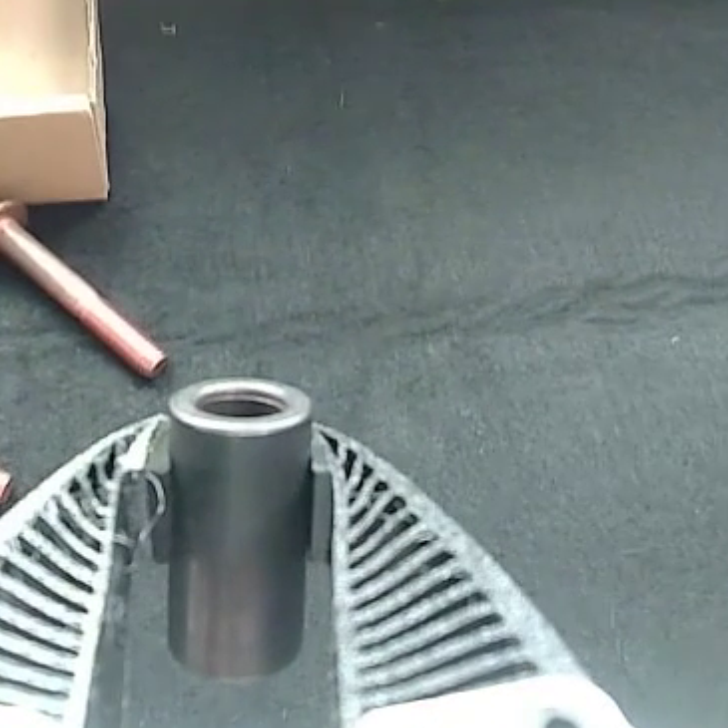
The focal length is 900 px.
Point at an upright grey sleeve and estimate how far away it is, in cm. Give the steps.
Position in the image: (238, 529)
Opposite edges: (223, 676), (247, 378)
Apparent size = sqrt((247 - 223)^2 + (676 - 378)^2) = 299 px
Actual size ≈ 4.0 cm
Depth = focal length * actual size / apparent size = 900 * 4.0 / 299 = 12.0 cm
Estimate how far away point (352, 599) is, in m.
0.10
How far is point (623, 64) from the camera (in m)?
0.35
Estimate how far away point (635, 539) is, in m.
0.24
